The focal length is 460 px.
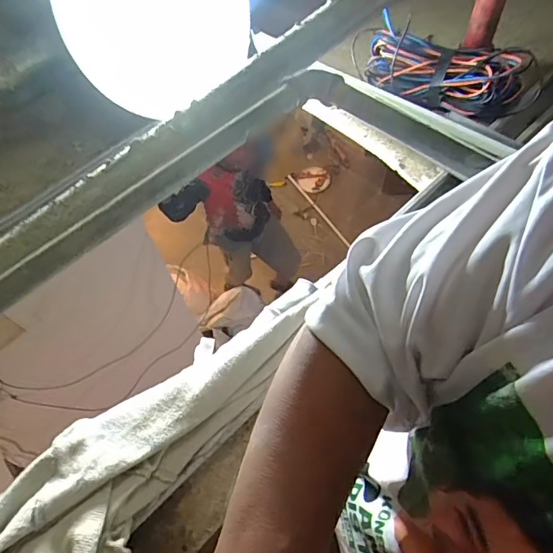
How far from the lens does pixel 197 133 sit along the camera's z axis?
43.3cm

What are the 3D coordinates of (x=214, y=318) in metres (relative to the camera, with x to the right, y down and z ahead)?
(-0.351, 0.239, 2.610)

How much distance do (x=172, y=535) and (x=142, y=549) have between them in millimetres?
31

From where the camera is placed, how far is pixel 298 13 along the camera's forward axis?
1087mm

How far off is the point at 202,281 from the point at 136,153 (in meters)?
2.389

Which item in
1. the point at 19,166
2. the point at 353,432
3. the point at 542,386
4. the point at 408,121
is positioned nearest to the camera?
the point at 542,386

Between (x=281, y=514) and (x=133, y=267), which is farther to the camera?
(x=133, y=267)

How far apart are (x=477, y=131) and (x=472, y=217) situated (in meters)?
0.484

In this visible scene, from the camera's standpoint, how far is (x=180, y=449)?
18.31 inches

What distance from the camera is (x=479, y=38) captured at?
2.426ft

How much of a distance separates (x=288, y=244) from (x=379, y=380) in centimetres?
248.2

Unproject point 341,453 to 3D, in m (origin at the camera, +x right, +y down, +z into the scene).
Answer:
(0.039, 0.106, 0.272)

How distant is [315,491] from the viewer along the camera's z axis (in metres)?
0.256

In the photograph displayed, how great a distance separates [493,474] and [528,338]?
0.225ft

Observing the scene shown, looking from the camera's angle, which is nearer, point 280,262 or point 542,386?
point 542,386

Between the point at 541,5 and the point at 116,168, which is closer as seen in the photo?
the point at 116,168

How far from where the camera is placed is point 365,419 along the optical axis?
28.5 cm

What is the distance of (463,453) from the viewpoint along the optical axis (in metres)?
0.231

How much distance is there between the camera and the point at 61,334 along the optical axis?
1227mm

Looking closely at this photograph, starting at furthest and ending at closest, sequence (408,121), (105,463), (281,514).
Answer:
1. (105,463)
2. (408,121)
3. (281,514)

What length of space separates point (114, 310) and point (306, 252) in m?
1.651

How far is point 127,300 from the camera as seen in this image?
4.454 ft

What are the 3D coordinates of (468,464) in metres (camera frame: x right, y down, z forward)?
(0.097, 0.095, 0.228)
